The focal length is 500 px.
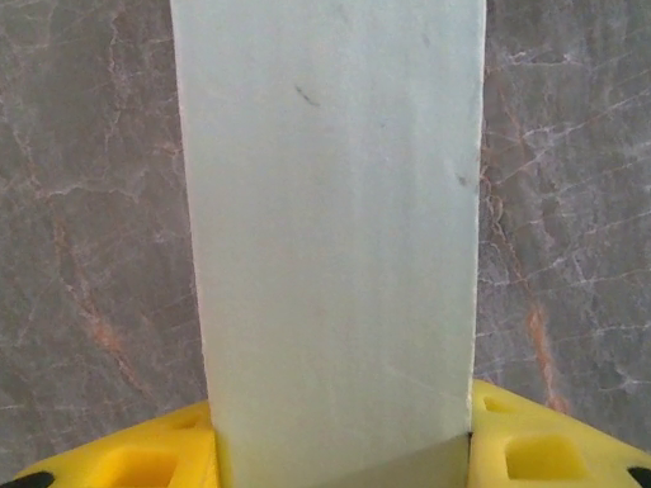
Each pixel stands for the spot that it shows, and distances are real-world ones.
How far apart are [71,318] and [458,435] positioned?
18.6 centimetres

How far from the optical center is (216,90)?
0.063 m

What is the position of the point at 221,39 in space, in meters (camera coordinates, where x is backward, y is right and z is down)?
(-0.062, -0.013, -0.026)

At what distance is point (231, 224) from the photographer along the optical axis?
2.62 inches

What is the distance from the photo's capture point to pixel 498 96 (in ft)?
0.510

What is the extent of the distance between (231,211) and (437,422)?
0.042m

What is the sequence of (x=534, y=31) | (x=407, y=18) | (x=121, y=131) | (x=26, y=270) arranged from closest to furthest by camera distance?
(x=407, y=18), (x=534, y=31), (x=121, y=131), (x=26, y=270)

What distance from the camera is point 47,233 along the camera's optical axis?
202 mm

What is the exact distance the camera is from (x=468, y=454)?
0.235 feet

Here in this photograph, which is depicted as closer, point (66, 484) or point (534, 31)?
point (66, 484)

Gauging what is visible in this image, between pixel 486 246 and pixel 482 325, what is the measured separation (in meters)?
0.029

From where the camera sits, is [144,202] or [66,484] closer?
[66,484]

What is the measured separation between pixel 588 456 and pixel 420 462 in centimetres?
2.2

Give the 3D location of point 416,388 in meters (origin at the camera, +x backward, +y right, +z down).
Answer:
(-0.071, 0.013, 0.020)

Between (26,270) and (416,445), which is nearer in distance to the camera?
(416,445)

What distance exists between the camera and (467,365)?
70mm

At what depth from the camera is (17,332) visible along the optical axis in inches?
8.57

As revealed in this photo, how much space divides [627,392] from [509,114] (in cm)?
10.4

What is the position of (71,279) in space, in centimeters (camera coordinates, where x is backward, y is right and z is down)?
(-20.5, -10.4, 1.4)

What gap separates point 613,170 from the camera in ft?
0.506

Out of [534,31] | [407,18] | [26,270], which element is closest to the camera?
[407,18]

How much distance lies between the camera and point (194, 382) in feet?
0.675

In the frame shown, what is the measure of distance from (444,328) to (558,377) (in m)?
0.130
